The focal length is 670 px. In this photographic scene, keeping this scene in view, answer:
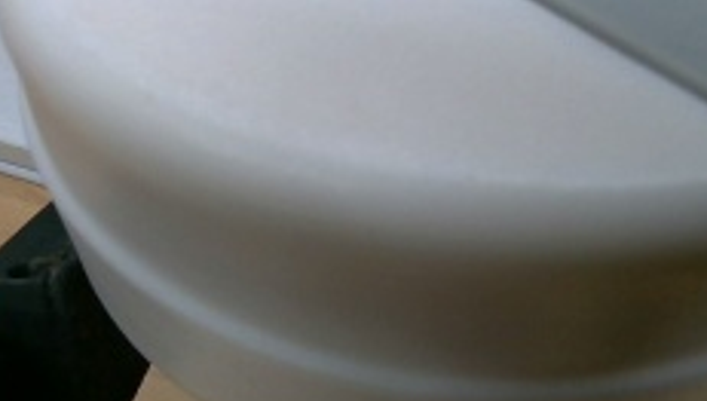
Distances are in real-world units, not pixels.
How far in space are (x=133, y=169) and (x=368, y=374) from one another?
22 mm

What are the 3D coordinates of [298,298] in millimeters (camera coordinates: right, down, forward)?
(-4, 7, 47)

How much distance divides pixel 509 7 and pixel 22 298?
0.06 m

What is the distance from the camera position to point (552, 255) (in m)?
0.04

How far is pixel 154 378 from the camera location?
0.15 metres

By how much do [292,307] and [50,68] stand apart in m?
0.02

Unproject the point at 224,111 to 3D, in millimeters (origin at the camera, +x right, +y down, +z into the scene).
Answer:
(-8, -6, 43)

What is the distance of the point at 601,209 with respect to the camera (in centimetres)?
4.0

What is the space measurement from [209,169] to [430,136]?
14 millimetres

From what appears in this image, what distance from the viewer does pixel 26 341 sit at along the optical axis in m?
0.07

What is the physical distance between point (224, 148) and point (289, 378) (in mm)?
20

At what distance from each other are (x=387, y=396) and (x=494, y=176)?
0.79 inches

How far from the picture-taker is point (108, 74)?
0.148 feet

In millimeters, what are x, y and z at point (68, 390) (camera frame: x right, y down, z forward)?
(-31, 21, 75)

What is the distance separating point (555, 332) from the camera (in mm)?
45

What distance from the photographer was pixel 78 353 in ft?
0.24

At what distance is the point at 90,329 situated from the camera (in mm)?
77

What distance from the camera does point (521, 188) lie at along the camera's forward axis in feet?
0.13
